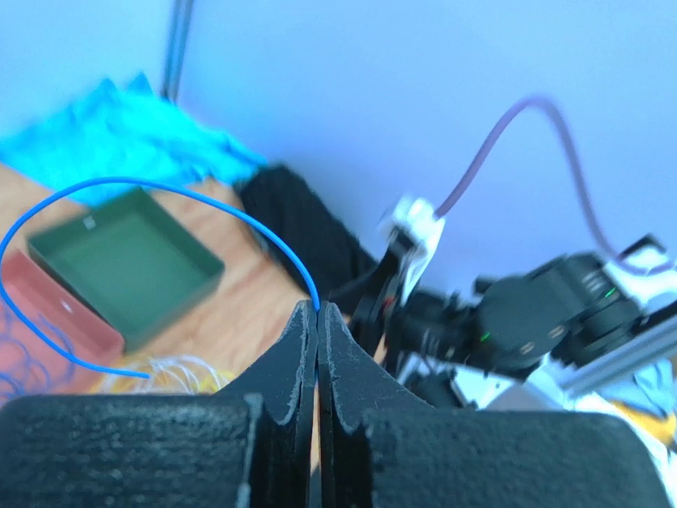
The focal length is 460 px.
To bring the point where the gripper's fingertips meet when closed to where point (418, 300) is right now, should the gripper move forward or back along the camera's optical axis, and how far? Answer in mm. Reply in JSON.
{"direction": "forward", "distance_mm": 249}

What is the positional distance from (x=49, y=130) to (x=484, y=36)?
704 mm

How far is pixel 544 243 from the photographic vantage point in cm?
75.3

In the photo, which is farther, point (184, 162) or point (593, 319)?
point (184, 162)

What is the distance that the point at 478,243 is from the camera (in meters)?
0.813

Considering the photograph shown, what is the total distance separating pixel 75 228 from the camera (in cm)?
63.3

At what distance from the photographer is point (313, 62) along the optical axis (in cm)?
79.0

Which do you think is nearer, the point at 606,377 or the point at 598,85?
the point at 598,85

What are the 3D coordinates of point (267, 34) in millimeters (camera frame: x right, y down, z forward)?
(-127, -389, 806)

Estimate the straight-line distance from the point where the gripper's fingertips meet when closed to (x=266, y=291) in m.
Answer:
0.612

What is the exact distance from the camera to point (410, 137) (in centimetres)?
77.3

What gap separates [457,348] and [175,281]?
1.520 feet

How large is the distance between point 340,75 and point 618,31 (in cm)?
39.9

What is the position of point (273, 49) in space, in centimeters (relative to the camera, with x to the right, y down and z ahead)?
(-11.7, -36.6, 81.7)

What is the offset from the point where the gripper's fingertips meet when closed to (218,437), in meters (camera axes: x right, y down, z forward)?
(-0.001, -0.008, -0.118)

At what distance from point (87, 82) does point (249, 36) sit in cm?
30.0

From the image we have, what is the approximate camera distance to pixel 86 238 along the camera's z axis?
666mm

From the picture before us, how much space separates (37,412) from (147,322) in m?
0.655

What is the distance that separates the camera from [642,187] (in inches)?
25.37

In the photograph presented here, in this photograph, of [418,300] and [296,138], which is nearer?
[418,300]

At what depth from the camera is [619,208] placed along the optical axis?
2.206 ft

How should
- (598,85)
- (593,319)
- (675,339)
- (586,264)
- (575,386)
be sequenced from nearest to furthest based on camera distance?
(593,319) < (586,264) < (598,85) < (675,339) < (575,386)

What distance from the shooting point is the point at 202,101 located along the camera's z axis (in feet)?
3.150

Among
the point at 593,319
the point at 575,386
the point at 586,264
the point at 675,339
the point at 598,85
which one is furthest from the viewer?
the point at 575,386

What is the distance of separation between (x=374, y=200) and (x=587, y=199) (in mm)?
352

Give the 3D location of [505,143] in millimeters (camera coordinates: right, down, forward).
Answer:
(252, -167, 703)

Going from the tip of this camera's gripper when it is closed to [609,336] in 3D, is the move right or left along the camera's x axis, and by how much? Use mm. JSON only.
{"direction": "right", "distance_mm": 222}
